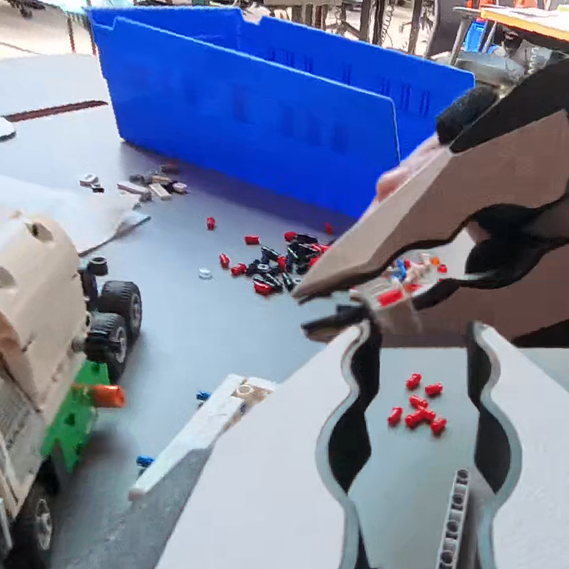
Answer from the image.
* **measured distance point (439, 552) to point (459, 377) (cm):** 13
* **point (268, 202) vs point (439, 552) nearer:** point (439, 552)
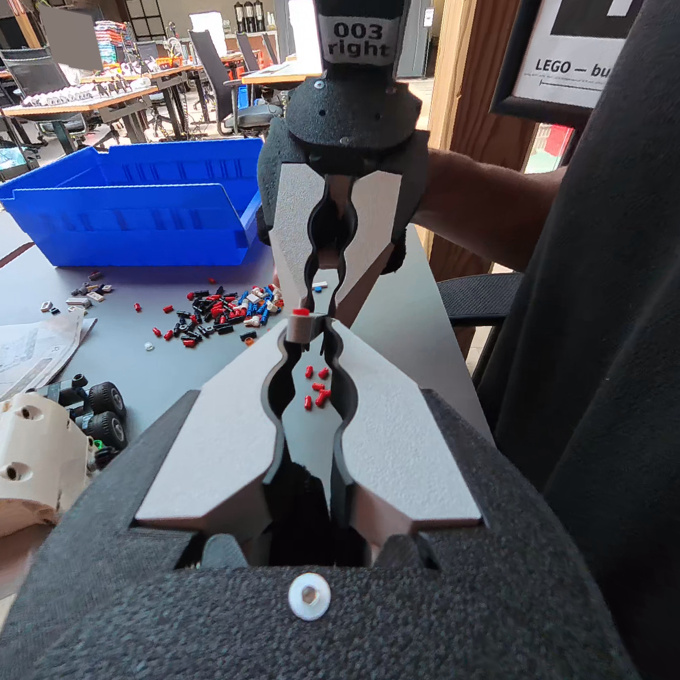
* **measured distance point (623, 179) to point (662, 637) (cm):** 20
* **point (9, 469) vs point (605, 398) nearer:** point (9, 469)
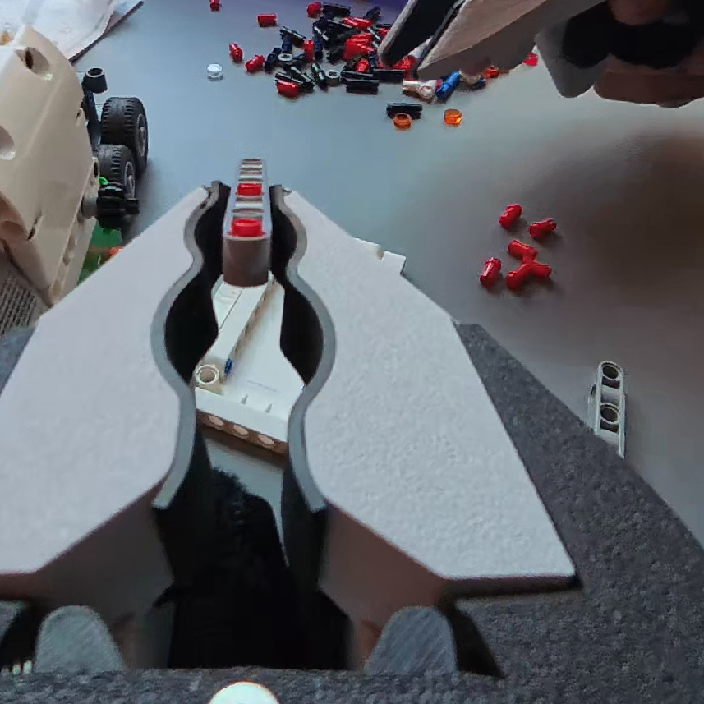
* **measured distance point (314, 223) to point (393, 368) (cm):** 4
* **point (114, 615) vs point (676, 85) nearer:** point (114, 615)
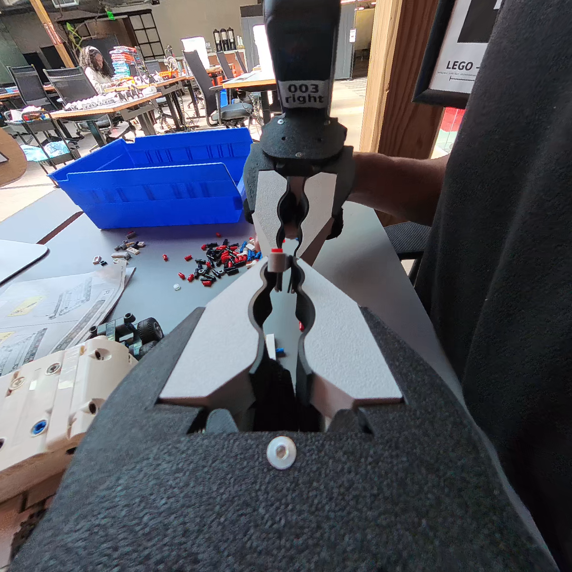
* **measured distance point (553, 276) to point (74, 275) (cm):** 50
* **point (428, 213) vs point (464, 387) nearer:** point (464, 387)
